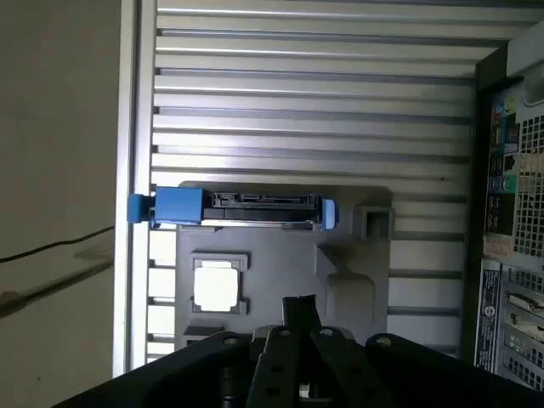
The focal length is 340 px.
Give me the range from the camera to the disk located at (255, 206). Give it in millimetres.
192 mm
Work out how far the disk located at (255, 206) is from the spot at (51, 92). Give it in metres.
1.308 m
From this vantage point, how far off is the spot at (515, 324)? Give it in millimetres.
284 mm
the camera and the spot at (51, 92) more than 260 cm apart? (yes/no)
no
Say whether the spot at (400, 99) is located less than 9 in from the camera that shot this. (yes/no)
no
